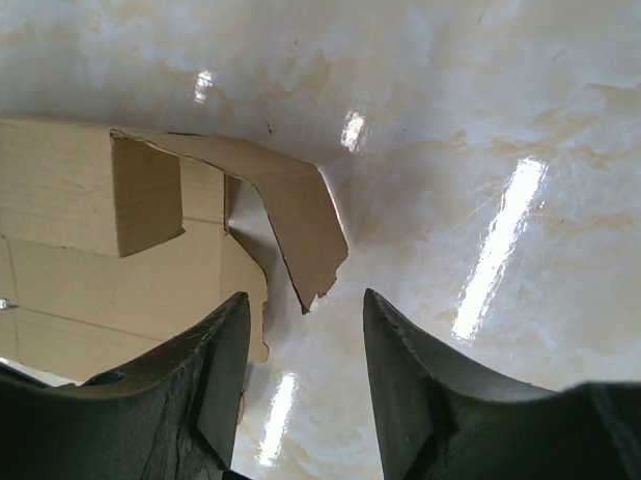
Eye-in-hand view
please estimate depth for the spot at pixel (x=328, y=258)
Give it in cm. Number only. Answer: 19.2
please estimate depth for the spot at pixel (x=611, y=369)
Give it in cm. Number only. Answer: 20.9
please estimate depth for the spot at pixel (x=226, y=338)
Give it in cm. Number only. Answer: 10.4
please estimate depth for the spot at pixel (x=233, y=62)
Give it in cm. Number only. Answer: 21.6
